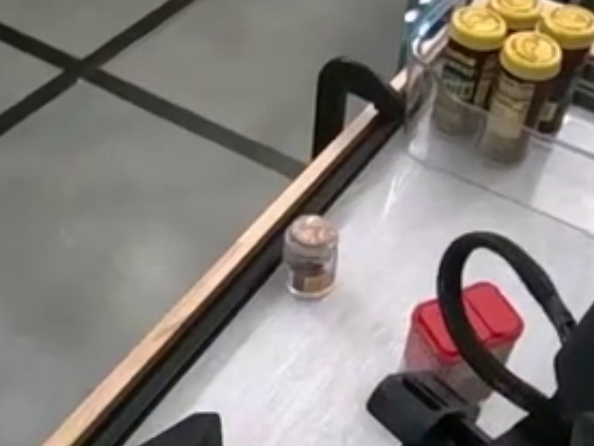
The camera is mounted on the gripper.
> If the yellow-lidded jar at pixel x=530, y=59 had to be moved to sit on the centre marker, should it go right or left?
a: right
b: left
b
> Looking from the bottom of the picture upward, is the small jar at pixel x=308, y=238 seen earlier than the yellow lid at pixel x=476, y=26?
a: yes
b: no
a
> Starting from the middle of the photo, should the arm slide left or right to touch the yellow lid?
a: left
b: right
b
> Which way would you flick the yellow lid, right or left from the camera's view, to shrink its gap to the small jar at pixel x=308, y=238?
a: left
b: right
a
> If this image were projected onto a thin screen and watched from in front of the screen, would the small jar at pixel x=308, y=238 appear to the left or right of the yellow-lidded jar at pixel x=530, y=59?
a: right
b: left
b
